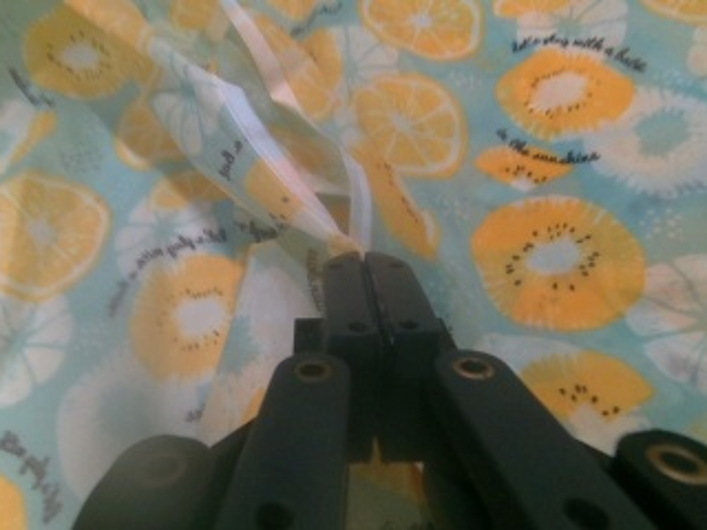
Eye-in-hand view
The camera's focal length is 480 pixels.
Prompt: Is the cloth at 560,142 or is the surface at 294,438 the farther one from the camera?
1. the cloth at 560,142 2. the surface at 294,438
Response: 1

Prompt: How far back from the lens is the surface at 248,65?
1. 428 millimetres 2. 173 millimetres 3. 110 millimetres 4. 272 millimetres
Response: 2

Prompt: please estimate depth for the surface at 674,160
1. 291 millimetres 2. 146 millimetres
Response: 2

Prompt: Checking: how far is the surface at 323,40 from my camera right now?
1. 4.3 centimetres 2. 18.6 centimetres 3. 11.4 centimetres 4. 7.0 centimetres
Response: 2

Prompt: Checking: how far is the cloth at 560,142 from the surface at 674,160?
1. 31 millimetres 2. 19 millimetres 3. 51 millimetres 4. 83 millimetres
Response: 1

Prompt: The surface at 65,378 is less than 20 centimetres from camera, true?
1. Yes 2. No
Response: 1

